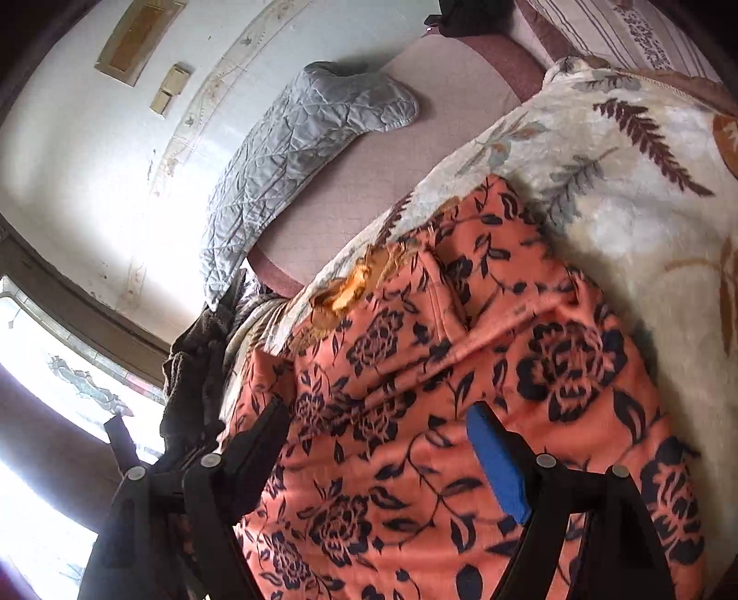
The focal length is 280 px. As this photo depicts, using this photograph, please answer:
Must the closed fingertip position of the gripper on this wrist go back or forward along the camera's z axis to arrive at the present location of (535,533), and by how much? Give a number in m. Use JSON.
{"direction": "back", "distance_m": 0.085}

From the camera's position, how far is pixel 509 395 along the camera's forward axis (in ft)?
0.49

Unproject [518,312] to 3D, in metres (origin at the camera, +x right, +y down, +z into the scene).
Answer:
(0.097, -0.008, 0.173)

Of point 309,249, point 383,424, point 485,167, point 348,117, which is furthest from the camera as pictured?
point 309,249

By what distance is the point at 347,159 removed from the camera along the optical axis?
44.5 cm

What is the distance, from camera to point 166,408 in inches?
22.77

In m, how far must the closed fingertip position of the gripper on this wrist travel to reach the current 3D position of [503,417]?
0.08

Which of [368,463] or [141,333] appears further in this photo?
[141,333]

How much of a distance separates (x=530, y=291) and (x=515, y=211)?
0.290 ft

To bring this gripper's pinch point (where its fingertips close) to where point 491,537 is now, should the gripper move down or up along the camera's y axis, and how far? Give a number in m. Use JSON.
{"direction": "down", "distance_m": 0.076}

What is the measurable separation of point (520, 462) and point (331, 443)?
8.72 inches

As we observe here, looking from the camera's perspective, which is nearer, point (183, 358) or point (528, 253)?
point (528, 253)

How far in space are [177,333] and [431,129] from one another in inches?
53.98

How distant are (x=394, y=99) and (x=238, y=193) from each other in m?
0.33

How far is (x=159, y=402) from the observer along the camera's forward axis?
982 millimetres

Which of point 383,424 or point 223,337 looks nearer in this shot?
point 383,424

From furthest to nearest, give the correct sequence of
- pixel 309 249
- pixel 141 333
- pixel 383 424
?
pixel 141 333, pixel 309 249, pixel 383 424

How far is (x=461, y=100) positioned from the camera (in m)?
0.35

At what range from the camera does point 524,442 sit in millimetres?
78

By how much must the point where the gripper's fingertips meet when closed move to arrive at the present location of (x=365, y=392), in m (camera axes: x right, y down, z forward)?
(-0.009, 0.023, 0.118)

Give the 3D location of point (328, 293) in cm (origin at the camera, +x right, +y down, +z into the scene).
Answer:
(-6.8, -4.7, 41.9)

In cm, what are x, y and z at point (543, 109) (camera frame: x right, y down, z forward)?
(24.6, -31.2, 26.4)

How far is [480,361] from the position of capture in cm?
18.7

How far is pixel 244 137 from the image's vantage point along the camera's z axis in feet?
2.00

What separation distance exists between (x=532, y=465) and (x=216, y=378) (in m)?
0.75

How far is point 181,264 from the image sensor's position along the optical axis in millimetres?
907

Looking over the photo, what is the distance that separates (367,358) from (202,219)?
2.853ft
